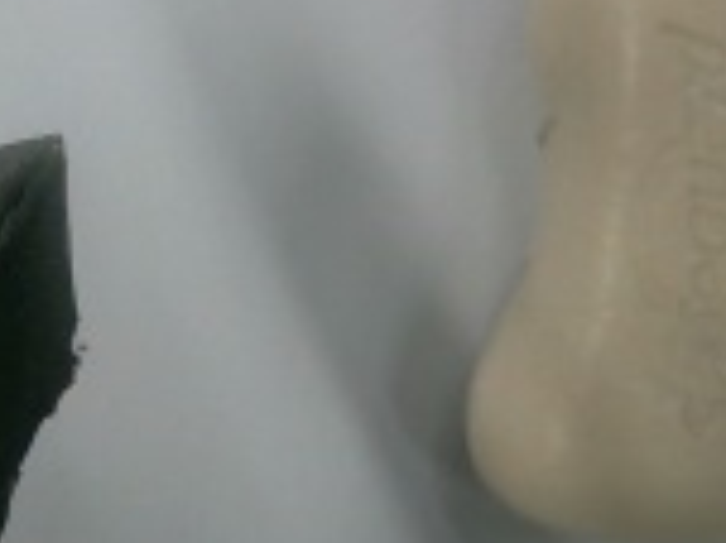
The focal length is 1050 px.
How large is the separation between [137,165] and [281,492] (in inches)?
2.37

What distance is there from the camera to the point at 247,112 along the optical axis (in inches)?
6.84

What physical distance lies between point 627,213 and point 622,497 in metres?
0.04

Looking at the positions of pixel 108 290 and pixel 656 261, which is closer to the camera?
pixel 656 261

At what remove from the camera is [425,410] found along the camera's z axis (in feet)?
0.59

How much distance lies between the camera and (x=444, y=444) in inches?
7.12

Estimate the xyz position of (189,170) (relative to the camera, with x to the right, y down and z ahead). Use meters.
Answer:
(-0.029, -0.017, 0.174)

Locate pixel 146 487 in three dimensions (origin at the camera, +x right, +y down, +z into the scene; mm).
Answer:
(-37, 36, 180)

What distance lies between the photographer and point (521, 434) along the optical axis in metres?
0.16

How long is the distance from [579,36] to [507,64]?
0.083ft

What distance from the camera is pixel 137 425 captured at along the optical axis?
179 millimetres

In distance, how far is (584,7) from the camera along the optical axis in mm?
150

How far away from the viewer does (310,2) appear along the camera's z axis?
17.2 centimetres

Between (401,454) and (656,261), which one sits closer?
(656,261)

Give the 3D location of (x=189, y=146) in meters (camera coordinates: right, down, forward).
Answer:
(-0.029, -0.021, 0.174)

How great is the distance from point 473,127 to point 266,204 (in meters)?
0.04

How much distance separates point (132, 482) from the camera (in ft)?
0.59

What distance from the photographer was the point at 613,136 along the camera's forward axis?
0.483ft

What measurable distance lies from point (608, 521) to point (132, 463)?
7.8 cm

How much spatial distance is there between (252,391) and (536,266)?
0.05 m
